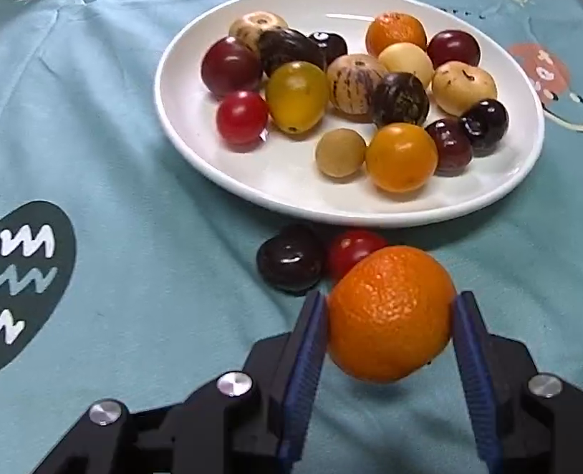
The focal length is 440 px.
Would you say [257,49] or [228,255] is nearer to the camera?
[228,255]

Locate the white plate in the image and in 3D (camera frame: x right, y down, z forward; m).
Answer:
(260, 172), at (-0.018, -0.035, 0.244)

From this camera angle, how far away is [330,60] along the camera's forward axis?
288mm

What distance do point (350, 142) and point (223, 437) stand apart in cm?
18.3

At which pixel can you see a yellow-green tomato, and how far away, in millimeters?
[297, 97], 241 millimeters

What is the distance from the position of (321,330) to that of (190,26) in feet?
0.848

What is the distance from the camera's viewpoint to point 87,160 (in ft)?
0.837

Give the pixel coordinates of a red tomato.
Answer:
(354, 248)

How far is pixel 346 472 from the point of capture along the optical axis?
0.514ft

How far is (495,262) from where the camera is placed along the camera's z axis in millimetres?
217

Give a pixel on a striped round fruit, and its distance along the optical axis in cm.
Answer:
(357,84), 24.8 cm

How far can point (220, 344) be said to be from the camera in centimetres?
19.0

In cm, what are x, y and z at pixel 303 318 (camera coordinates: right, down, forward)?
(0.3, 2.1, 11.3)

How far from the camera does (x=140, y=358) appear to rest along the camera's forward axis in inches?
7.28

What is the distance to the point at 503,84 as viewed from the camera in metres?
0.282

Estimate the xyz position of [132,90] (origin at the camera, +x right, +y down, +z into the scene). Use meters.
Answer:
(-0.120, -0.102, 0.296)

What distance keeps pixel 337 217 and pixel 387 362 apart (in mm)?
89

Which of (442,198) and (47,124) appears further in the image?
(47,124)

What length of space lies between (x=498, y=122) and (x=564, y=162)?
0.248 ft

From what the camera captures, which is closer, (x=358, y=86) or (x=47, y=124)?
(x=358, y=86)

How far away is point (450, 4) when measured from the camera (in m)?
0.404

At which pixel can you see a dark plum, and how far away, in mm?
(290, 260), 198 mm

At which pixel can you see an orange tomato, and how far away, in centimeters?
[401,158], 21.3 centimeters
